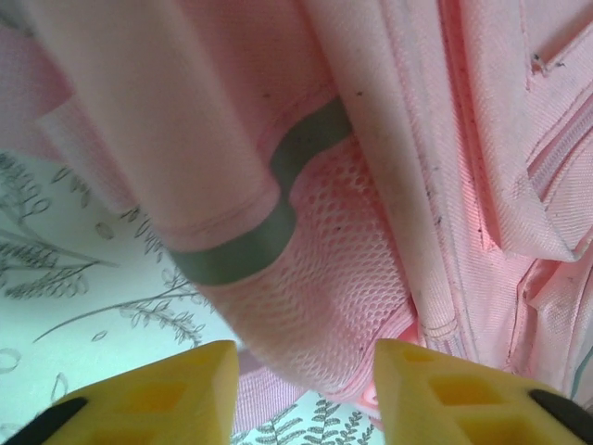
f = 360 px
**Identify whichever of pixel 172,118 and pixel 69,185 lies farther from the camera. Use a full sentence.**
Measured from the camera, the farther of pixel 172,118 and pixel 69,185 is pixel 69,185.

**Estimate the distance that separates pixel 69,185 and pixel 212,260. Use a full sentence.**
The distance separating pixel 69,185 and pixel 212,260 is roughly 0.054 m.

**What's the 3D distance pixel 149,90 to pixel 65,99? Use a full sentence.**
The direct distance between pixel 149,90 and pixel 65,99 works out to 0.038 m.

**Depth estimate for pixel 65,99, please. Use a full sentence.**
The camera sees pixel 65,99 at a depth of 0.092 m.

